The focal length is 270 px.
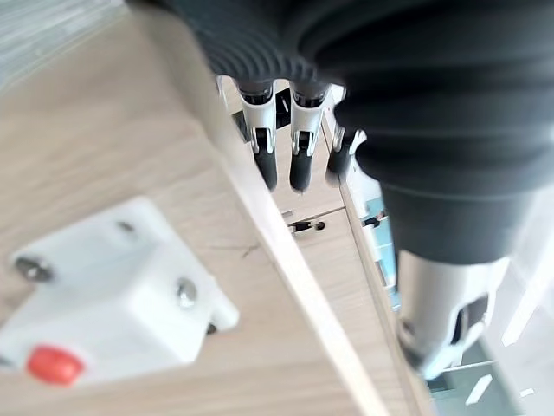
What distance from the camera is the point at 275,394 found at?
0.285 feet

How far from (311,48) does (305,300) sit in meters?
0.060

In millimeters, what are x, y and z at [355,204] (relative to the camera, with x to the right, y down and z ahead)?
(139, -34, 525)

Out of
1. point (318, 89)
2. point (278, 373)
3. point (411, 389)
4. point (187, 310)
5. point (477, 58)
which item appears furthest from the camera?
point (411, 389)

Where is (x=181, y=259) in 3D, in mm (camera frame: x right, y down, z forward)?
(-24, 9, 63)

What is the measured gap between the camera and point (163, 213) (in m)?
0.061

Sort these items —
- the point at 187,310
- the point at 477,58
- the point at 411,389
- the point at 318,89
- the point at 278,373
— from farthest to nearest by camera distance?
the point at 411,389 → the point at 318,89 → the point at 278,373 → the point at 187,310 → the point at 477,58

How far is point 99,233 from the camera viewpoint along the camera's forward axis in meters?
0.061

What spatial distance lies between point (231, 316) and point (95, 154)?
1.93 inches

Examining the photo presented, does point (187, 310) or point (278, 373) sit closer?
point (187, 310)

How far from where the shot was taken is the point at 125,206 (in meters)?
0.058

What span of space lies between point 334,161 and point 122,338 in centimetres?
16.0

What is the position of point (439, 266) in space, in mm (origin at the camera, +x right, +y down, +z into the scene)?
(35, 10, 62)

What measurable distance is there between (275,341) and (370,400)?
0.170 ft

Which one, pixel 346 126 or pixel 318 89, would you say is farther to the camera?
pixel 318 89

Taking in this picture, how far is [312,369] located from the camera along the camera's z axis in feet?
0.271

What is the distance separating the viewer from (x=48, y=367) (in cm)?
5.4

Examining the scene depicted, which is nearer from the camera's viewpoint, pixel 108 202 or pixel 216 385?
pixel 108 202

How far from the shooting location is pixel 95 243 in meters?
0.061

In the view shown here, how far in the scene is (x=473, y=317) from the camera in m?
0.067

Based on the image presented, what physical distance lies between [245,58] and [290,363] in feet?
0.284

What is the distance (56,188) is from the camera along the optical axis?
0.199 feet

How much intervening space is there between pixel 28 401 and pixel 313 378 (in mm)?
109
